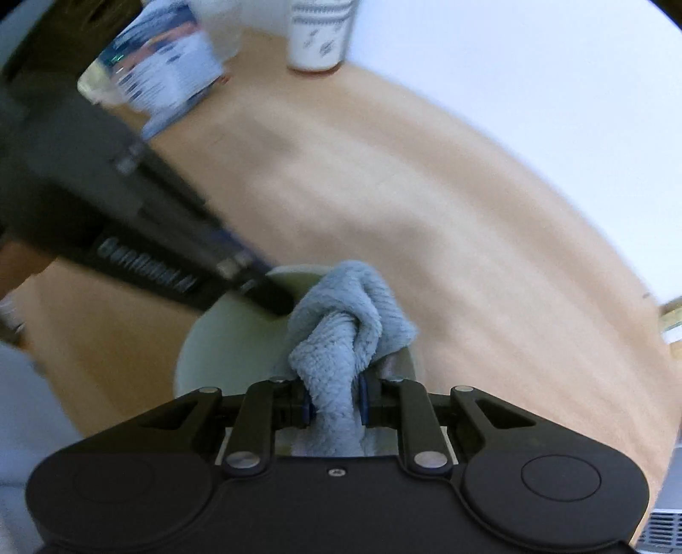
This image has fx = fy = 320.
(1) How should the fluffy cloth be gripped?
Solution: Firmly, since it's soft and squashes easily.
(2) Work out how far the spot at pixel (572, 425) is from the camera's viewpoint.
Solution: 7.9 in
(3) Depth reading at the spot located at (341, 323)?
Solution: 4.9 in
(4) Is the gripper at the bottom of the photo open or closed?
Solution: Mostly closed, pinching the cloth.
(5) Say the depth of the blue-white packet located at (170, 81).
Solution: 9.3 in
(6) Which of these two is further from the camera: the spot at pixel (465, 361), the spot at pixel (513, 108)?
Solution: the spot at pixel (513, 108)
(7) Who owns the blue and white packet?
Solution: Can't tell from the photo.
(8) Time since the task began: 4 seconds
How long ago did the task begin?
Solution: The task began 4 seconds ago.
